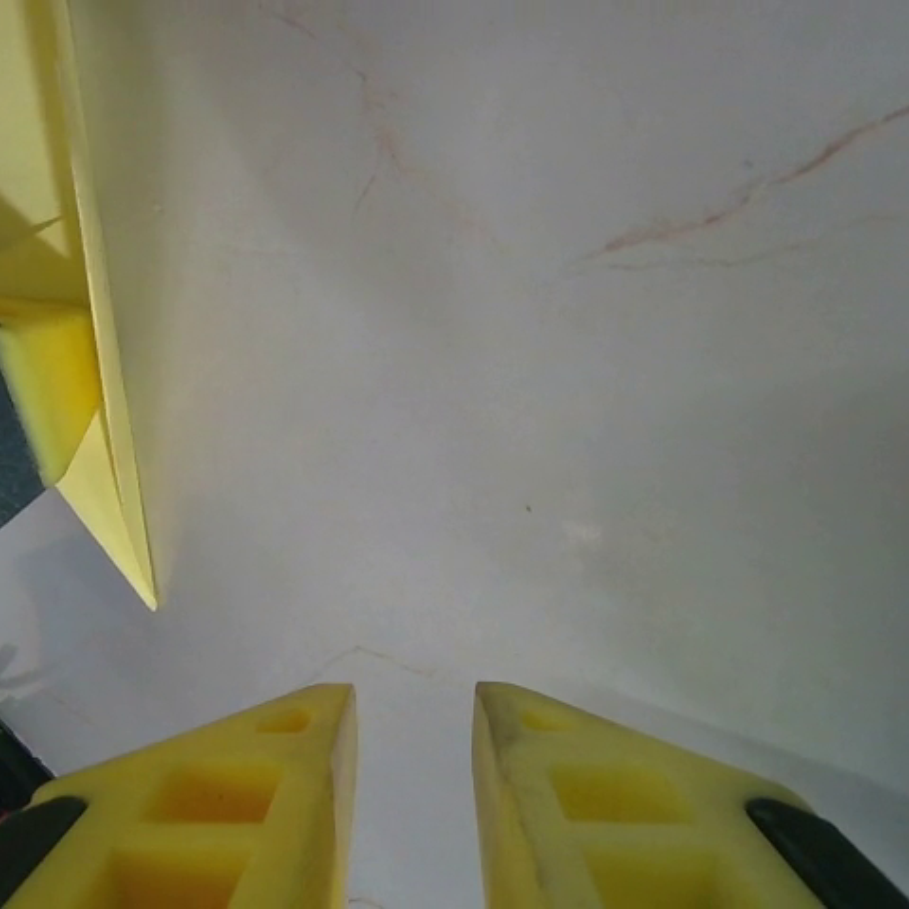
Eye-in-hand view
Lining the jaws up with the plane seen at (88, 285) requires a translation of 75mm left and 31mm up.
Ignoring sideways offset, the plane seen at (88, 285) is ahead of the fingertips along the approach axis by 99mm.
